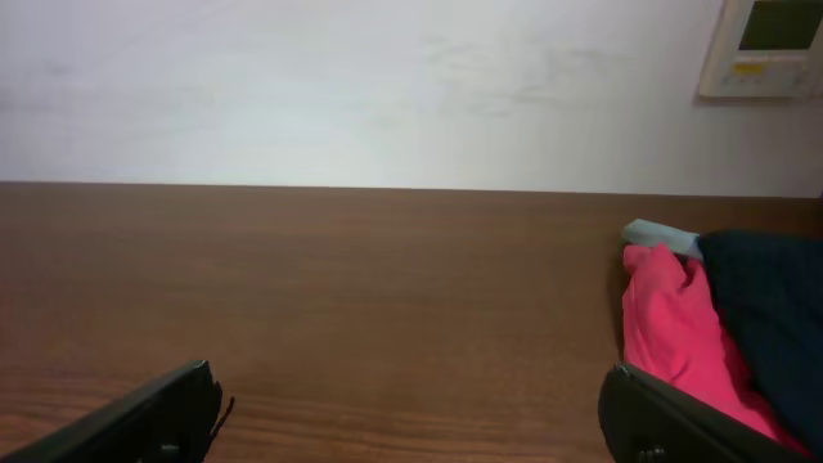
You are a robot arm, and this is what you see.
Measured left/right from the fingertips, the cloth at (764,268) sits two hundred ninety millimetres to the right.
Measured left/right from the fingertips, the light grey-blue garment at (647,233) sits two hundred forty-eight millimetres to the right.
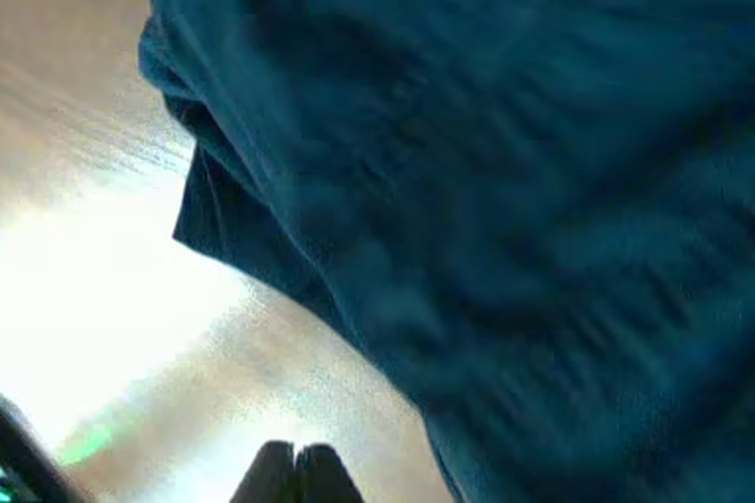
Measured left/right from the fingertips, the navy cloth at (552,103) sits sixty-six millimetres to the right.
